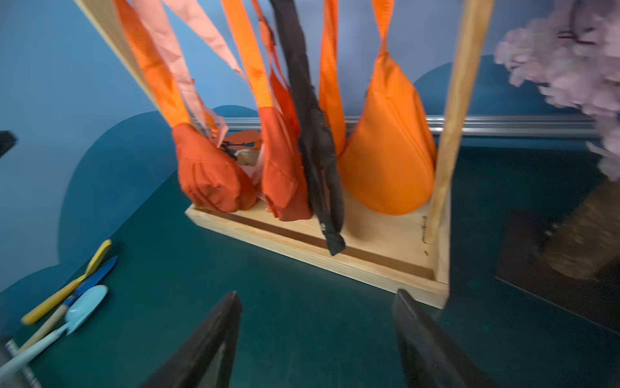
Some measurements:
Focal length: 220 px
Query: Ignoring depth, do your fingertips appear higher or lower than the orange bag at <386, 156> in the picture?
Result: lower
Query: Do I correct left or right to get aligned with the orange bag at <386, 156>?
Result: right
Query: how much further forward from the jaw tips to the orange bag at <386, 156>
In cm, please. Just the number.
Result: 25.1
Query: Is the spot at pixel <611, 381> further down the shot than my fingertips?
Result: yes
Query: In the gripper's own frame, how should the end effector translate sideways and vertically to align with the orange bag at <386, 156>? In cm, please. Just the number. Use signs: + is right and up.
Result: [10.9, -2.4]
